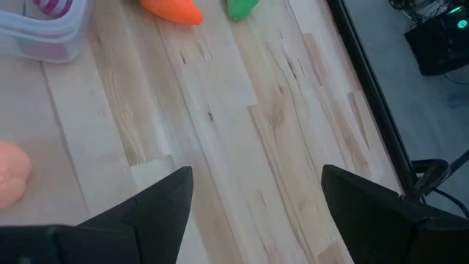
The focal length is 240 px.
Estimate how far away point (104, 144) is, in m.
0.23
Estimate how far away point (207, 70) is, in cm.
29.8
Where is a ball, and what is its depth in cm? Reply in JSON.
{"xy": [11, 172], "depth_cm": 17.1}
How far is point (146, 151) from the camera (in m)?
0.25
